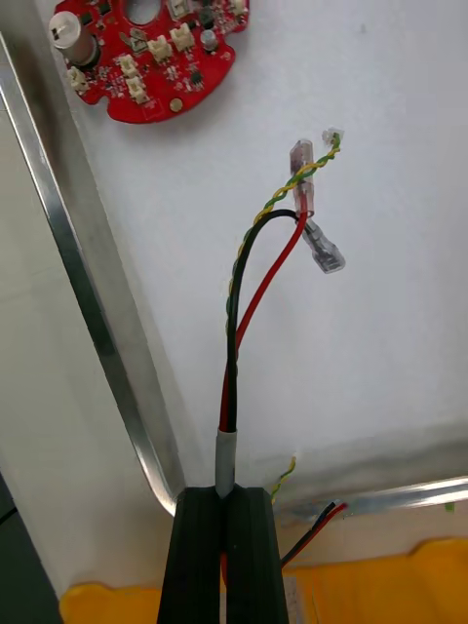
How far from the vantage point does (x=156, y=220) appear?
20.5cm

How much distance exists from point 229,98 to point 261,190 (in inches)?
1.84

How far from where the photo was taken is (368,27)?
0.174 m

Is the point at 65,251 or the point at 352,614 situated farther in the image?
the point at 352,614

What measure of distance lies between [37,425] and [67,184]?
158 millimetres

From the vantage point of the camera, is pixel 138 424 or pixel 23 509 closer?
pixel 138 424

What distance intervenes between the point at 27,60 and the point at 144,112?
0.064 metres

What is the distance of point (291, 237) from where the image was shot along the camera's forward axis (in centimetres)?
19.7

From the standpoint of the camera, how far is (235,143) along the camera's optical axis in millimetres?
192

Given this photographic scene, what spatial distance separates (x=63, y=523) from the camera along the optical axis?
26.6 cm

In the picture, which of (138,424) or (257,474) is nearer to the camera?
(138,424)

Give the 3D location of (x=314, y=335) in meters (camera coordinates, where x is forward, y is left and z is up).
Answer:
(0.207, -0.048, -0.013)

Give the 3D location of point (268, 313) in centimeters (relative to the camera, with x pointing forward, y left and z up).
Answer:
(20.8, -2.3, -0.1)

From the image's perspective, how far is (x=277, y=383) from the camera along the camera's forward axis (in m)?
0.215

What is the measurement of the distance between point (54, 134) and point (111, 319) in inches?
3.79

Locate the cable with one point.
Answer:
[232,391]

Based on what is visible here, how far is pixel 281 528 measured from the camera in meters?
0.243

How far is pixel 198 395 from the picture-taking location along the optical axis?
222 millimetres
